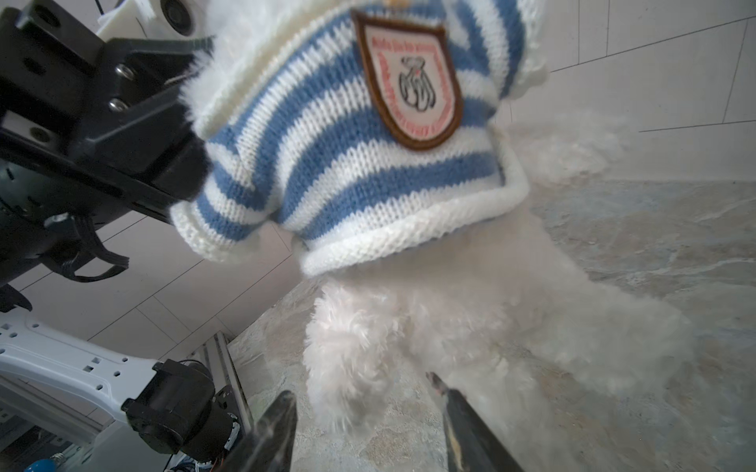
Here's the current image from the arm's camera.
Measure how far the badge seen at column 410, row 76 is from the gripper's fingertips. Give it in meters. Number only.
0.106

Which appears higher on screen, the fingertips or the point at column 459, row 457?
the fingertips

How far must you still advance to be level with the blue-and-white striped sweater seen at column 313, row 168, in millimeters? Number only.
30

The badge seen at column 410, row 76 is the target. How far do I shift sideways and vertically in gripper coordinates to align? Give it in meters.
0.017 right, then 0.097 up

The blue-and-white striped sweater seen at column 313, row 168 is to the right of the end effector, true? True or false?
false

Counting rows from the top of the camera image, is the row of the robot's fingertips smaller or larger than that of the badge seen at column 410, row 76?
larger

